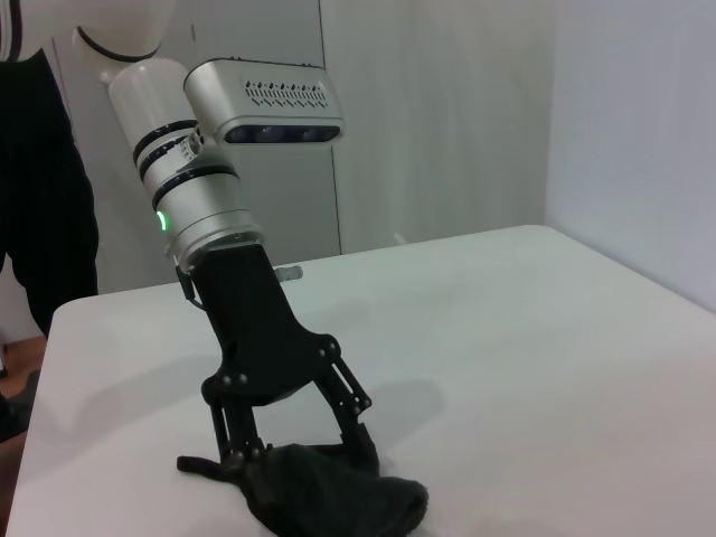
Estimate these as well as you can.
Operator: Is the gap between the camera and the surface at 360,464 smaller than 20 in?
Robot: yep
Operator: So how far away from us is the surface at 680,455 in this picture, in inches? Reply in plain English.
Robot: The surface at 680,455 appears at a camera distance of 17.7 in.
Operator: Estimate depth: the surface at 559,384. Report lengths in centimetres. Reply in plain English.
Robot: Looking through the camera, the surface at 559,384 is about 53.4 cm away.
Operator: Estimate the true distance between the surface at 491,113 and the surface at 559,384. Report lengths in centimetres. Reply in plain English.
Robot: The 3D distance between the surface at 491,113 and the surface at 559,384 comes to 76.0 cm.
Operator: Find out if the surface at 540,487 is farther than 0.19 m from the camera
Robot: yep
